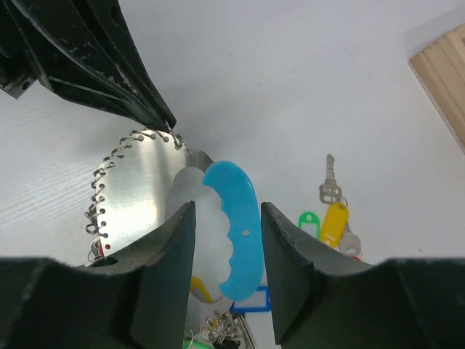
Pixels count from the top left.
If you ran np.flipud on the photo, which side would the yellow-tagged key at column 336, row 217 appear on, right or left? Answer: right
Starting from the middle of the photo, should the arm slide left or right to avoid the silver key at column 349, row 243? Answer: left
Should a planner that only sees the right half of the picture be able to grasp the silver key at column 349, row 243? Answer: yes
